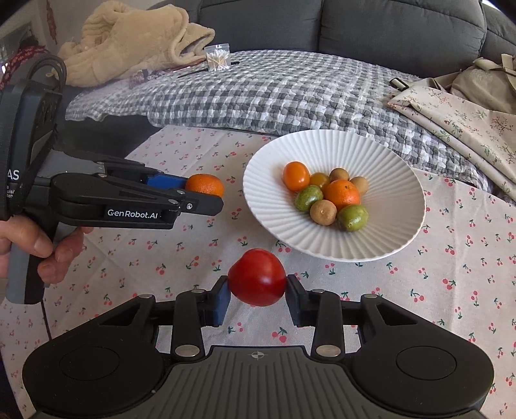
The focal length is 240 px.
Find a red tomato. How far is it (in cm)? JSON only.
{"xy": [257, 278], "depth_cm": 12.5}
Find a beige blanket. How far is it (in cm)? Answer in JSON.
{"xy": [124, 40], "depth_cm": 75.8}
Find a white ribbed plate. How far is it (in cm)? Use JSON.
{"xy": [393, 201], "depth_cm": 25.3}
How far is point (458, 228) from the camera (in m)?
0.235
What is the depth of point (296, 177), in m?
0.270
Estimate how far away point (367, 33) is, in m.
0.538
